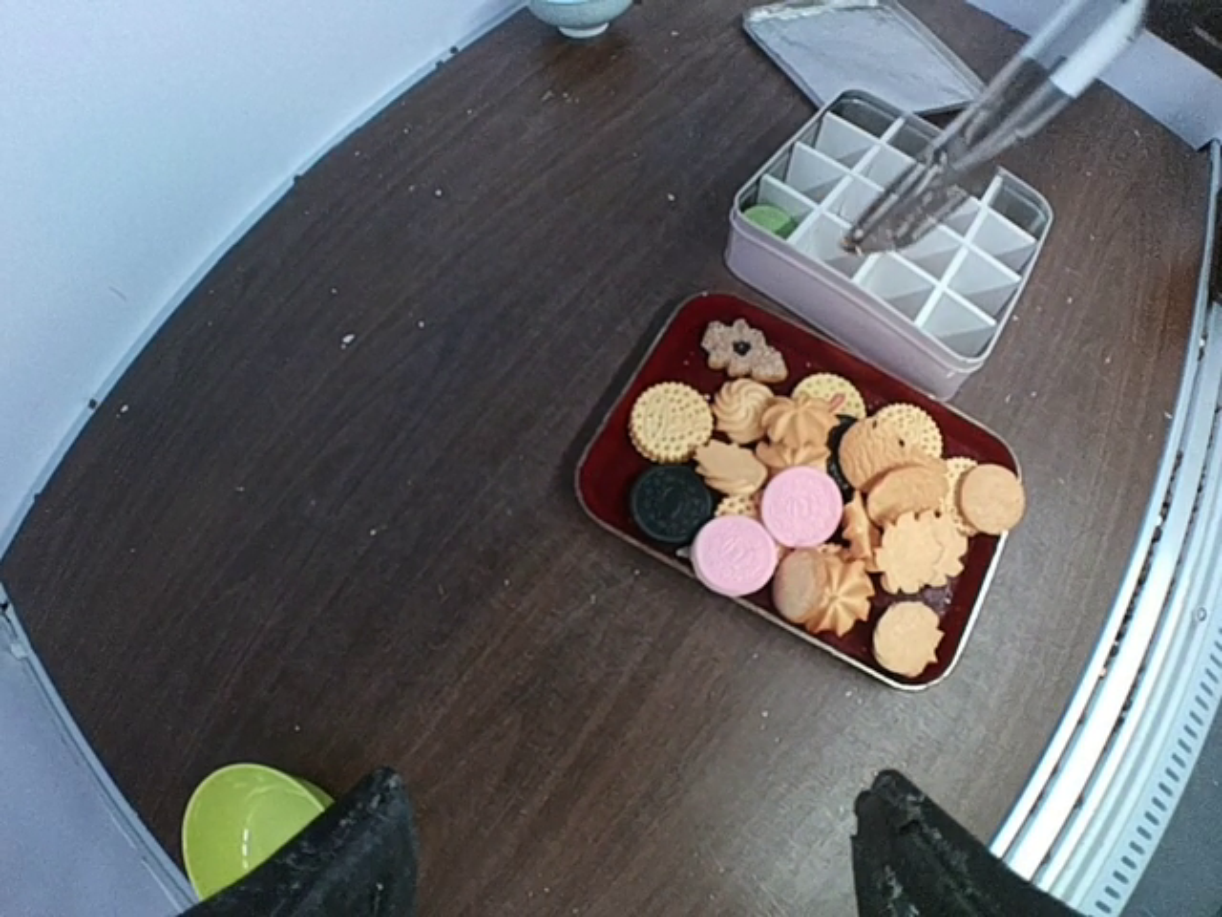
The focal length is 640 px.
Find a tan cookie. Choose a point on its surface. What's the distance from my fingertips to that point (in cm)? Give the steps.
Where the fingertips would meet: at (634, 812), depth ≈ 9.3 cm
Tan cookie: at (673, 419), depth ≈ 36.8 cm
Forward = object depth − fingertip depth = 36.8 − 9.3 = 27.5 cm
Right of the fingertips ≈ 2.5 cm
Down from the fingertips ≈ -8.7 cm
Distance = √(forward² + right² + down²) = √(27.5² + 2.5² + (-8.7)²) = 29.0 cm
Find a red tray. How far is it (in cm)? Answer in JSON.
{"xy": [608, 467], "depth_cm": 36.6}
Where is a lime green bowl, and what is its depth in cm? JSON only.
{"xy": [249, 810], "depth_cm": 29.7}
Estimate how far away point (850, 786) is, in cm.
31.3
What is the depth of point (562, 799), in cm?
31.9
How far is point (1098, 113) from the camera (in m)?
0.480
